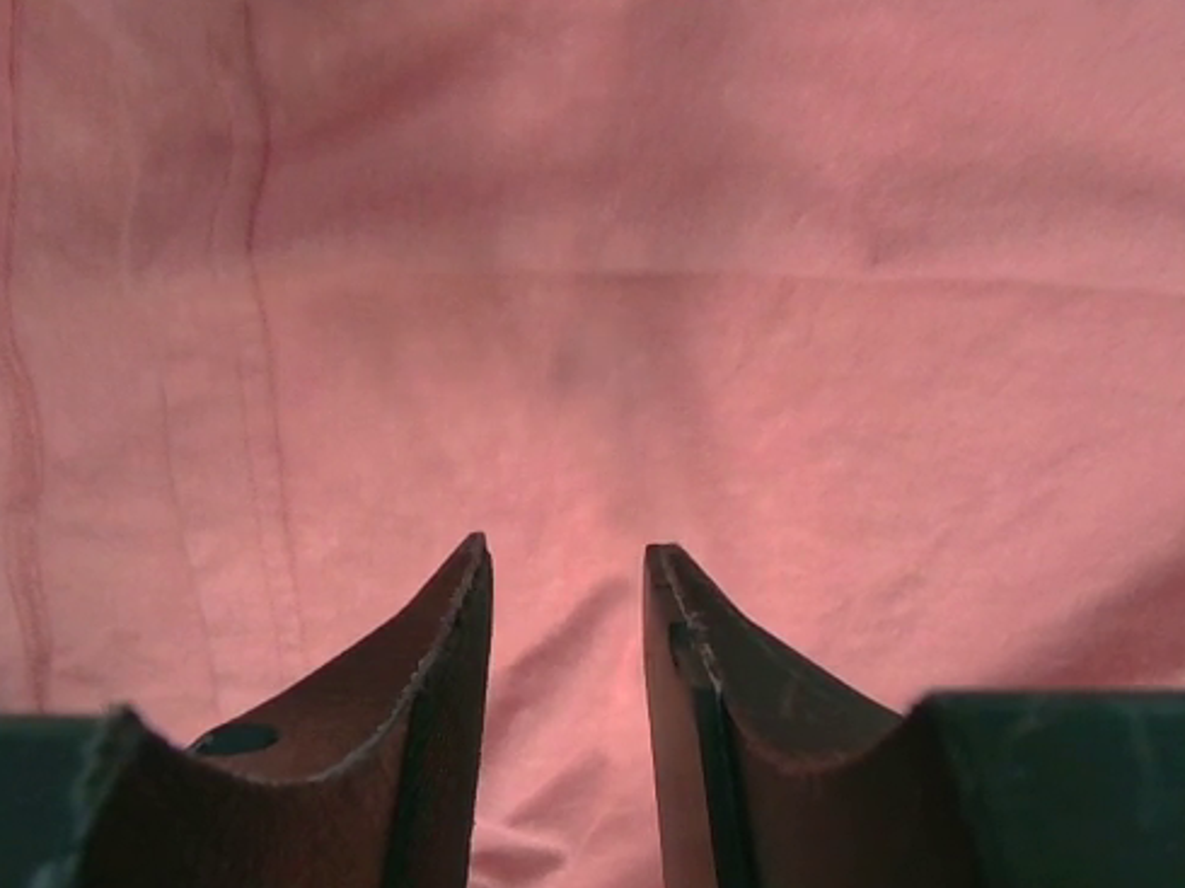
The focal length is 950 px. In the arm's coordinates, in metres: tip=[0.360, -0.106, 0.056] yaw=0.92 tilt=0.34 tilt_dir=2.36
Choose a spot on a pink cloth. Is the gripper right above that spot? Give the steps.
Pink cloth: pixel (869, 226)
Going straight down, the gripper lands at: (565, 421)
Offset right in the picture: about 0.053 m
Offset up in the picture: about 0.039 m
Picture right, in the arm's axes = (cos(yaw), sin(yaw)) = (cos(0.92), sin(0.92)) = (0.606, 0.796)
Picture up, in the arm's axes = (-sin(yaw), cos(yaw)) = (-0.796, 0.606)
Move = offset right * picture right + offset up * picture up = 0.053 * (0.606, 0.796) + 0.039 * (-0.796, 0.606) = (0.001, 0.066) m
Target = tip + move = (0.360, -0.106) + (0.001, 0.066) = (0.361, -0.040) m
Length of the move = sqrt(0.001^2 + 0.066^2) = 0.066 m
Lined up (within 0.02 m)? 0.066 >= 0.02, so no
